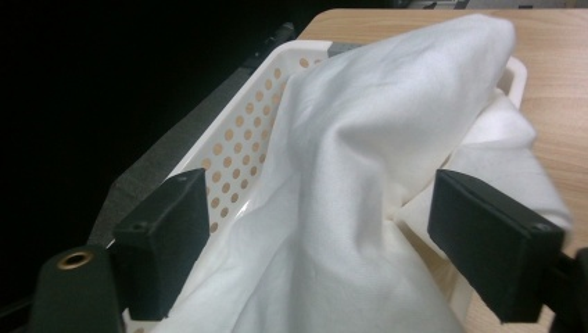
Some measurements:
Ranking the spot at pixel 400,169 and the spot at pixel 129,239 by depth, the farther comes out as the spot at pixel 400,169.
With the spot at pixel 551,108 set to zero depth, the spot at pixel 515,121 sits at -9.9 centimetres.
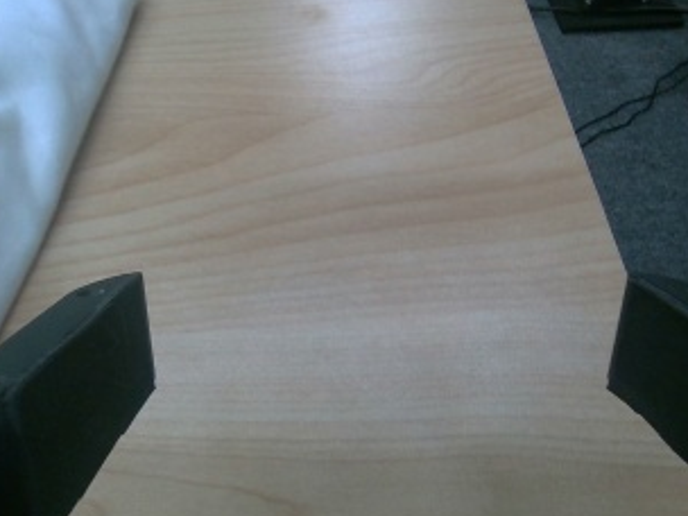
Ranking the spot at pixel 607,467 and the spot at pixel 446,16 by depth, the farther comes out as the spot at pixel 446,16.
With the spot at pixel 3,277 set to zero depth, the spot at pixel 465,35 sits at 6.3 centimetres.
